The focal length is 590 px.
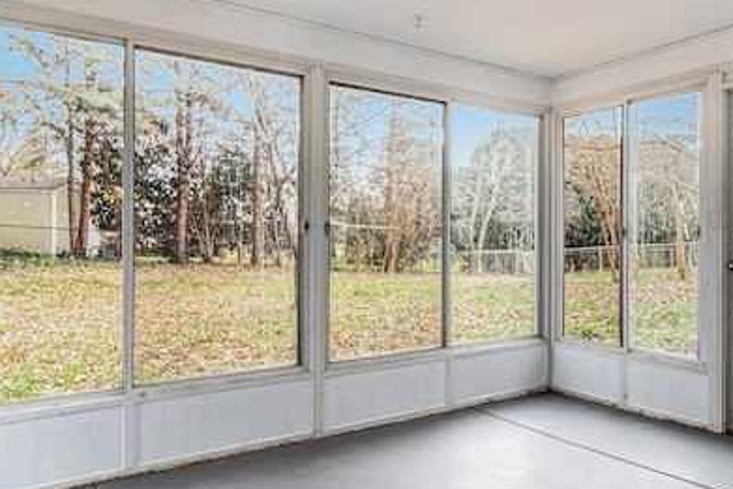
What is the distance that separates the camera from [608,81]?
16.1ft

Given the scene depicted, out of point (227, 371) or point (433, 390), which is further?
point (433, 390)

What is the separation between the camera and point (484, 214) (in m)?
5.08

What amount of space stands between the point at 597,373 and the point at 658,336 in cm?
64

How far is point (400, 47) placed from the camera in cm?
449

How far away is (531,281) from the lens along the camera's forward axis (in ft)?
17.6

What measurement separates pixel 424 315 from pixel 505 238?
1.09 metres

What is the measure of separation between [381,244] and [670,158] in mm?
2344

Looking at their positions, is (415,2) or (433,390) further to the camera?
(433,390)

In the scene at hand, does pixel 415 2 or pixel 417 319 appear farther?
pixel 417 319

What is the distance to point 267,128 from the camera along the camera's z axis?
13.2 ft

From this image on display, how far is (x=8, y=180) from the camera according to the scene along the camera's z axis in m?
3.26

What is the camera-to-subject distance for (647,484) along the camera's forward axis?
3.28 m

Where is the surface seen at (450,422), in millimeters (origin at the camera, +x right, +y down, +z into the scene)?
(644, 1349, 4445)

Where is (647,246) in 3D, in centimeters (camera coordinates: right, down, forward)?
(226, 2, 467)

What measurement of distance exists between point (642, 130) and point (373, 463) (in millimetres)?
3340

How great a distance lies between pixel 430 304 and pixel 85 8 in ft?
10.1

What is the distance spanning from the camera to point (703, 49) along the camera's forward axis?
167 inches

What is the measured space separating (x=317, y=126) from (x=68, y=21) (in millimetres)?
1591

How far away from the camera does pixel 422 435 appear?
4144mm

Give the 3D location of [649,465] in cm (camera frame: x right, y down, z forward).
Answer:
(174, 136, 356)
